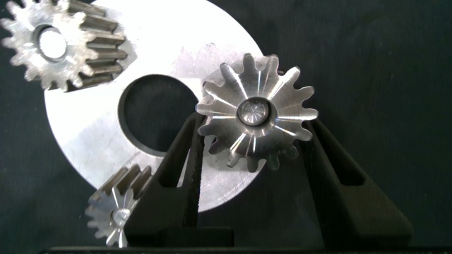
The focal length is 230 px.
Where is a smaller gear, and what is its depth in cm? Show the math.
Location: (114, 201)
Opposite edges: (102, 236), (127, 169)
Size in pixels = sqrt((127 - 102)^2 + (236 - 169)^2) = 72 px
Actual size: about 3.8 cm
Distance = focal length * actual size / size in pixels = 230 * 3.8 / 72 = 12.1 cm
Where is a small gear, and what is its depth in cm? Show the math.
Location: (255, 111)
Opposite edges: (226, 149), (294, 67)
Size in pixels = sqrt((294 - 226)^2 + (149 - 67)^2) = 107 px
Actual size: about 4.3 cm
Distance = focal length * actual size / size in pixels = 230 * 4.3 / 107 = 9.2 cm
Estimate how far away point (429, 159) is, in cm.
14.3
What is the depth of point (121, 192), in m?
0.122
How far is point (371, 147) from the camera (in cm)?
14.2
